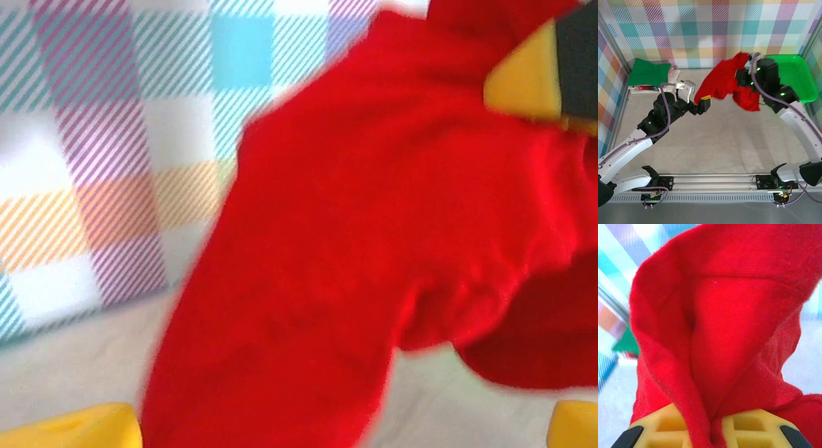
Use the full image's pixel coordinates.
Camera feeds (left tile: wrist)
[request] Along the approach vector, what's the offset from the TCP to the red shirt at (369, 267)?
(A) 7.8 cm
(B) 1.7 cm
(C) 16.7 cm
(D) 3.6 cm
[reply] A
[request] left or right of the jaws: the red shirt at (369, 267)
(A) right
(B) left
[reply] A
